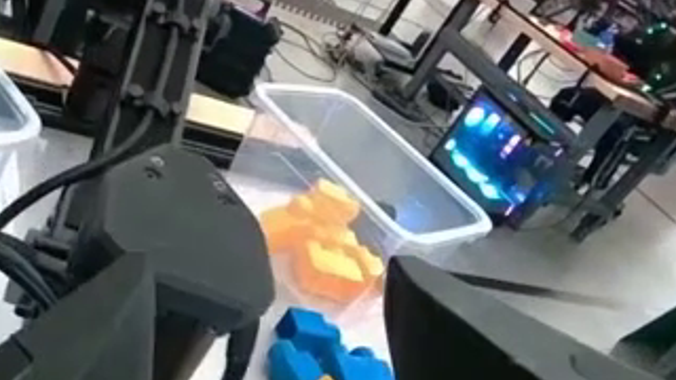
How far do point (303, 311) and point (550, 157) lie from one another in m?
2.995

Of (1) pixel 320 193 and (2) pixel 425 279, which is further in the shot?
(1) pixel 320 193

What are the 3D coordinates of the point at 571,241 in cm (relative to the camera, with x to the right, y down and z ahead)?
(125.1, 28.0, 407.3)

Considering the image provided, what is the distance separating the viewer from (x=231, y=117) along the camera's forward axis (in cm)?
95.4

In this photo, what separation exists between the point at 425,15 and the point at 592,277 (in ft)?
6.805

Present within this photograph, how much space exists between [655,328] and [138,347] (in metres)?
3.630

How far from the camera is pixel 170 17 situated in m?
0.380

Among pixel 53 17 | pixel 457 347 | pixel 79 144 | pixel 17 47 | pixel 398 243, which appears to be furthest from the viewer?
pixel 53 17

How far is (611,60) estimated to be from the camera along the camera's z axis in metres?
3.713

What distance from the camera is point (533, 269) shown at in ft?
11.502

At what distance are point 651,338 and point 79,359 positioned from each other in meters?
3.674

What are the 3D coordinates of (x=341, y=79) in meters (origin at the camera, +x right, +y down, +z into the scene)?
(0.003, -0.667, 4.169)

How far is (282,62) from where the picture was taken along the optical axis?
3.908 metres

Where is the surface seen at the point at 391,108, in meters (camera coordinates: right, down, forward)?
(0.304, -0.494, 4.258)

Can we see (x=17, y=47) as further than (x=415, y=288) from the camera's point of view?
Yes

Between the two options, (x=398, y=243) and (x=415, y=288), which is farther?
(x=398, y=243)

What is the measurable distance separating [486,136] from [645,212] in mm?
2043

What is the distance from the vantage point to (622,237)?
4.563 metres

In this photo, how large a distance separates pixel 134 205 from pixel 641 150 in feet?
13.270

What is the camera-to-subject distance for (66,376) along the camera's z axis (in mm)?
62

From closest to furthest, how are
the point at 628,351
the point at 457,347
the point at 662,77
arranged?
the point at 457,347 → the point at 628,351 → the point at 662,77

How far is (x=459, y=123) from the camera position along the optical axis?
12.433 ft

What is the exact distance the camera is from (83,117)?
76.7 centimetres
